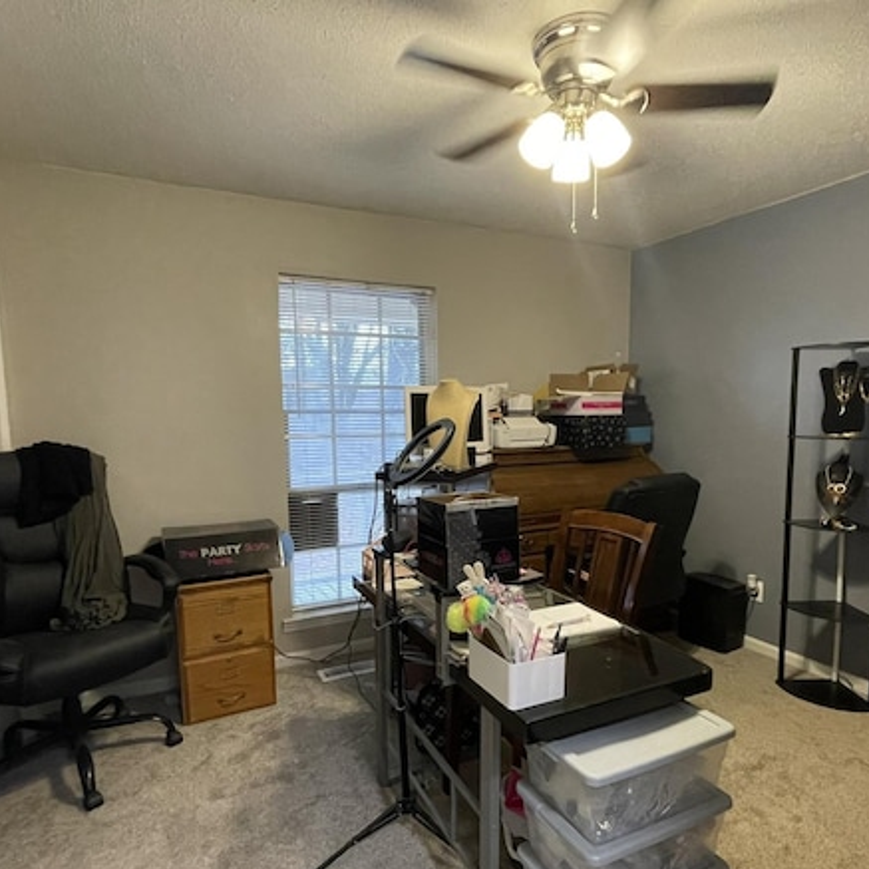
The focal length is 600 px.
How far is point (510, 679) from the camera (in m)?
1.21
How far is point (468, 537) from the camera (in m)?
1.71
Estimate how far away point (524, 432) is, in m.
3.17
